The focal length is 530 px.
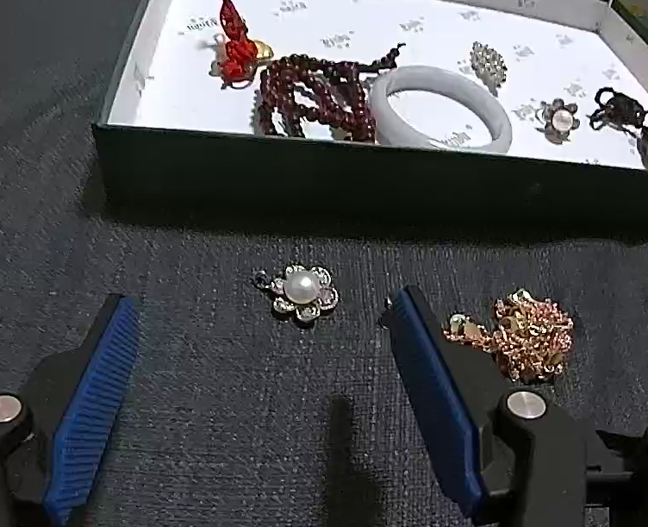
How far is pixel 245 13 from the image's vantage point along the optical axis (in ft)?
0.886

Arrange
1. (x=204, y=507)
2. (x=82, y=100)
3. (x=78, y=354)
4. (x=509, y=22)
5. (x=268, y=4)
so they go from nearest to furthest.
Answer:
(x=78, y=354), (x=204, y=507), (x=82, y=100), (x=268, y=4), (x=509, y=22)

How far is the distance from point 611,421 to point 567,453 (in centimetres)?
10.8

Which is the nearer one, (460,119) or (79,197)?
(79,197)

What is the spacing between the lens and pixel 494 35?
1.012 feet

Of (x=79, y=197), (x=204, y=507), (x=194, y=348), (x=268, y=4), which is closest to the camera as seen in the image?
(x=204, y=507)

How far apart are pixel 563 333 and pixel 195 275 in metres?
0.125

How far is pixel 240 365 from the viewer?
0.150 metres

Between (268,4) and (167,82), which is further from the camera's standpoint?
(268,4)

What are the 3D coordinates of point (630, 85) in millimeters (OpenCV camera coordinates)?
(217, -111, 308)

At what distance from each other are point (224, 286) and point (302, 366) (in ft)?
0.117

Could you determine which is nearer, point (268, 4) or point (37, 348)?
point (37, 348)

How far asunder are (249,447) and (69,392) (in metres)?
0.065

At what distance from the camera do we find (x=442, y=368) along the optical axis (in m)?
0.095

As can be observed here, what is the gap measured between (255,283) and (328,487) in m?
0.068

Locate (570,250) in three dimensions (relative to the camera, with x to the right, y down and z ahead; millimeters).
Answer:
(102, -2, 201)

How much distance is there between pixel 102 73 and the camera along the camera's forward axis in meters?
0.223

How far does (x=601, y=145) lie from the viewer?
25.3 centimetres

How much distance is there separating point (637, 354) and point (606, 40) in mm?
282

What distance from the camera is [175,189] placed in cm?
17.1

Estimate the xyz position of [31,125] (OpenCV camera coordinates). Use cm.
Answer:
(-12.4, -5.5, 19.3)

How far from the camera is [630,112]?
26.4cm

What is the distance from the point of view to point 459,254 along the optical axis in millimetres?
191
